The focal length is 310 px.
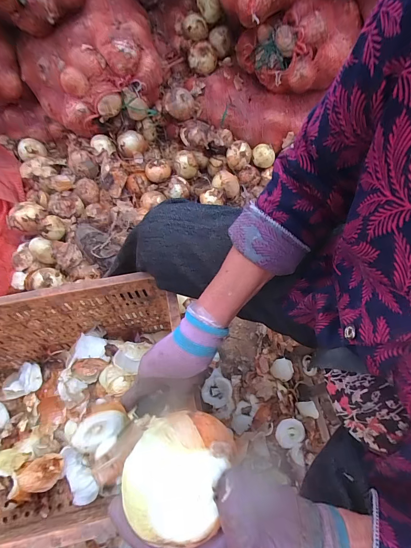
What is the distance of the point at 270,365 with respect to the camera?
0.705m

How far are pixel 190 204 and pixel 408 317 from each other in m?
0.308

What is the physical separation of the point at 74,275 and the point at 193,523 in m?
0.678

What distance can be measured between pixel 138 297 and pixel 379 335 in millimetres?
424

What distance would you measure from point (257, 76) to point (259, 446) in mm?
916

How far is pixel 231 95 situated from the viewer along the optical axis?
86.8cm

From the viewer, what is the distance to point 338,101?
0.822 feet

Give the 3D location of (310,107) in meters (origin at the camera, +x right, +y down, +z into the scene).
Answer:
(0.294, -0.461, 0.874)

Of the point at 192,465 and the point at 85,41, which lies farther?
the point at 85,41

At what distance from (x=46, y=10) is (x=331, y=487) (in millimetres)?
952

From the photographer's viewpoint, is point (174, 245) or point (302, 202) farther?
point (174, 245)

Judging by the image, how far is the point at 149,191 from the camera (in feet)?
2.859

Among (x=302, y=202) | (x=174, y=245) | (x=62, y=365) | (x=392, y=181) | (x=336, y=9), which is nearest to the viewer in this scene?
(x=392, y=181)

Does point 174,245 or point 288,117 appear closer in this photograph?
point 174,245

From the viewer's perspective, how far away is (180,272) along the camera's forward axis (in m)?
0.434

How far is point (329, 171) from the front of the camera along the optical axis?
0.296 meters

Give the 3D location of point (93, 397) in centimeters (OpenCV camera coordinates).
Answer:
(-22.4, 25.0, 61.5)

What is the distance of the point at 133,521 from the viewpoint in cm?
19.8

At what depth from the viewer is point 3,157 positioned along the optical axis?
2.854 feet

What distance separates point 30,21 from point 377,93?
790mm

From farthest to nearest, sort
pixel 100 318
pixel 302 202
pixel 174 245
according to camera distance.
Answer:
pixel 100 318 → pixel 174 245 → pixel 302 202

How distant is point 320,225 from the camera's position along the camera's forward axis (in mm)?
337

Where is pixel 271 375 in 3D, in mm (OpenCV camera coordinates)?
(151, 233, 680)
